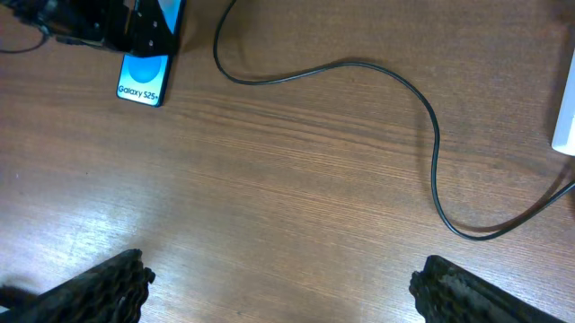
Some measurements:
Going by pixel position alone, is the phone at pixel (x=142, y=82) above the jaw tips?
yes

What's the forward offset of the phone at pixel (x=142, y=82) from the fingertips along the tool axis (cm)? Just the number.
33.2

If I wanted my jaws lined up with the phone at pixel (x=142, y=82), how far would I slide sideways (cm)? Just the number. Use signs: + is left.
19.7

